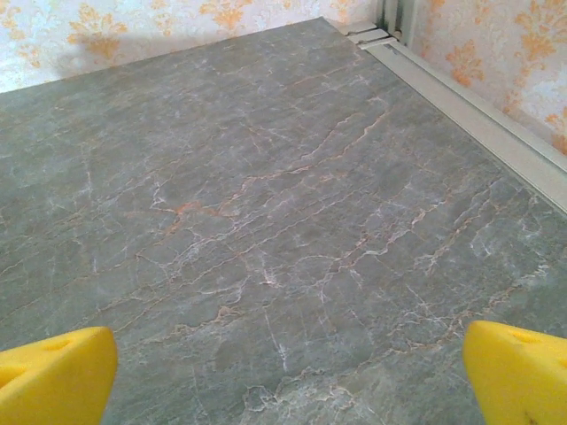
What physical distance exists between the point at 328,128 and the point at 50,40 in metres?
0.31

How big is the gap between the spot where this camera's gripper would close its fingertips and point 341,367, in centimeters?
7.4

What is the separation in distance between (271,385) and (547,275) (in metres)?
0.15

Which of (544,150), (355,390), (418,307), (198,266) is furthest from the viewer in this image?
(544,150)

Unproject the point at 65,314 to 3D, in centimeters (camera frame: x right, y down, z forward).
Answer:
(-11.9, 5.7, 18.5)

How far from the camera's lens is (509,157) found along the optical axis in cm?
25.7

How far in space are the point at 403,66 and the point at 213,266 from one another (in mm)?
297

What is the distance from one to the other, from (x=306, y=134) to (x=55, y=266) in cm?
19.2

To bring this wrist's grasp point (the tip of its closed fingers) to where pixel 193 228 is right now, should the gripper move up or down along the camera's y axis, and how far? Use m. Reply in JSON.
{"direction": "up", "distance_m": 0.023}

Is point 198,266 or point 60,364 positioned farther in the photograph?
point 198,266

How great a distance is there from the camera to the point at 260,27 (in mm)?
418

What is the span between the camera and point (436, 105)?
0.31 meters

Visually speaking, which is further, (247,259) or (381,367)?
(247,259)

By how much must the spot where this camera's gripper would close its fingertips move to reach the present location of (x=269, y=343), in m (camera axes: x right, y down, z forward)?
(-0.009, 0.028, 0.070)

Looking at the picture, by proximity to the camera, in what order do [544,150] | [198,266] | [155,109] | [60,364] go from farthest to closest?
[155,109] → [544,150] → [198,266] → [60,364]

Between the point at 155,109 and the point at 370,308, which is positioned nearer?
the point at 370,308

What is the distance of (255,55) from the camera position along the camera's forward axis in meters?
0.37

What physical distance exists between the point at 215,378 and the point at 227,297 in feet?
0.13

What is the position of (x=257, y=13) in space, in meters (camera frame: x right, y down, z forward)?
(-0.035, -0.232, 0.407)

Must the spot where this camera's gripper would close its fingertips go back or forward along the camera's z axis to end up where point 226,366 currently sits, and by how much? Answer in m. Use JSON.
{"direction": "forward", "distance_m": 0.065}

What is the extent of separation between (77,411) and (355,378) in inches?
4.29

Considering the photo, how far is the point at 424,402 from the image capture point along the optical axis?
0.462ft

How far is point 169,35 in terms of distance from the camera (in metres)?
0.39

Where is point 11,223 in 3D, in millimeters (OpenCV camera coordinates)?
(-190, 10, 236)

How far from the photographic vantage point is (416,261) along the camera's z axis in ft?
0.61

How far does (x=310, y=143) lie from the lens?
26.3 centimetres

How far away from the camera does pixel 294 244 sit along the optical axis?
201 millimetres
